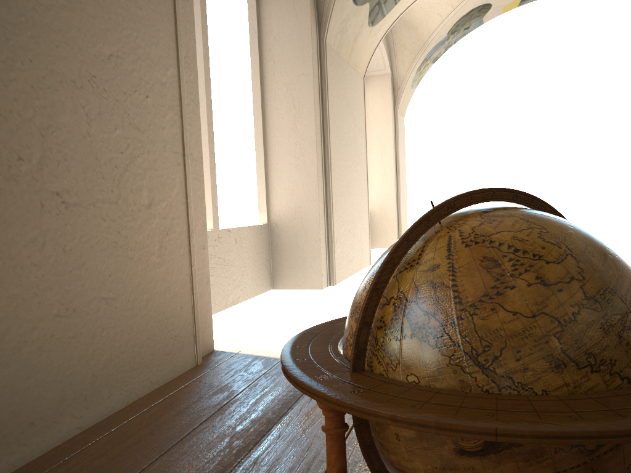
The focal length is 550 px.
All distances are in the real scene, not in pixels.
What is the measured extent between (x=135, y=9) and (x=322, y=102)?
5.35 meters

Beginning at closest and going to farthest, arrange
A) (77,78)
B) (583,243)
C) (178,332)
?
(583,243), (77,78), (178,332)

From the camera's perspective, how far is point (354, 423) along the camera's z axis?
1.41 m

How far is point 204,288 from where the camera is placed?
5352mm

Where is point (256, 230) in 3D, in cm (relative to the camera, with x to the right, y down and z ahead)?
(-96, -28, 883)

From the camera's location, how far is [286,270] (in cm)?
934

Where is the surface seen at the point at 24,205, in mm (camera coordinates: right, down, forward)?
(-1694, -245, 3179)

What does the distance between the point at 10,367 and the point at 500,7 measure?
17.0m

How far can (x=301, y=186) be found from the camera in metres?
9.13

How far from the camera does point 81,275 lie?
11.9ft

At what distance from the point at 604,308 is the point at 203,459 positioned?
251 centimetres

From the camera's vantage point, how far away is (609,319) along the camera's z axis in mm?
1239

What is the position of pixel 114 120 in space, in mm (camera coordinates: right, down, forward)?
(-1460, -922, 3964)

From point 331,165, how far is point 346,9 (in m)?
2.81

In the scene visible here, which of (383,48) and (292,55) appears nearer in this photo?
(292,55)

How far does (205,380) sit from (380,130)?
13143mm

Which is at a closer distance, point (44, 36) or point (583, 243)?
point (583, 243)

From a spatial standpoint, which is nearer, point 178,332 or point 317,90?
point 178,332

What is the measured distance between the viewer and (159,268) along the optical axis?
4.48 metres

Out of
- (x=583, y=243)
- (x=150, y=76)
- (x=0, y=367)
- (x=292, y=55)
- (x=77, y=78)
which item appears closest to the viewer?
(x=583, y=243)

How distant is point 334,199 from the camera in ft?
31.6

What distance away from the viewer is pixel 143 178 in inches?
169

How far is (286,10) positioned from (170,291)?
6.11 meters
